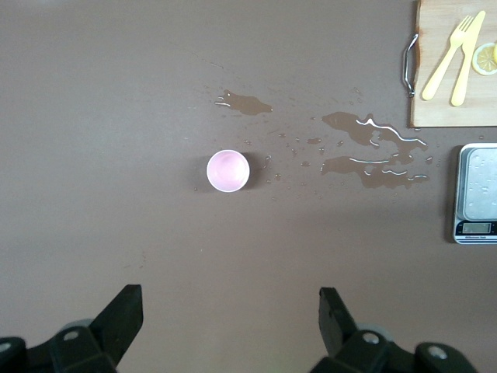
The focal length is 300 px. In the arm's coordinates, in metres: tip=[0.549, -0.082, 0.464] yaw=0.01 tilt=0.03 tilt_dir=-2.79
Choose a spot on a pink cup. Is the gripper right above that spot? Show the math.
Pink cup: at (228, 170)
Spot straight below the gripper: (253, 197)
Offset right in the image ~ -0.046 m
Offset up in the image ~ 0.058 m
Image right, in the arm's axes = (cos(yaw), sin(yaw)) = (cos(0.01), sin(0.01)) = (1.000, 0.010)
Image up, in the arm's axes = (-sin(yaw), cos(yaw)) = (-0.010, 1.000)
Move = offset right * image right + offset up * image up = -0.046 * (1.000, 0.010) + 0.058 * (-0.010, 1.000) = (-0.047, 0.058) m
Goal = tip + move = (0.549, -0.082) + (-0.047, 0.058) = (0.502, -0.024) m
Length of the move = sqrt((-0.047)**2 + 0.058**2) = 0.075 m
Lined up (within 0.02 m)? 0.075 >= 0.02, so no
